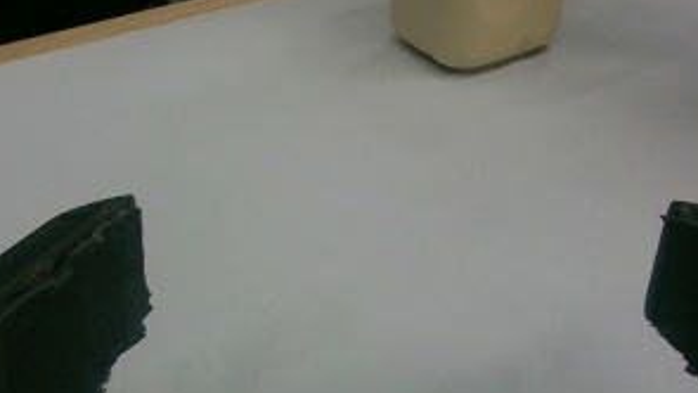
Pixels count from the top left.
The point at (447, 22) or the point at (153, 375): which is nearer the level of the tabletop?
the point at (153, 375)

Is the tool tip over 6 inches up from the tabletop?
no

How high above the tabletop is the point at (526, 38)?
0.6 inches

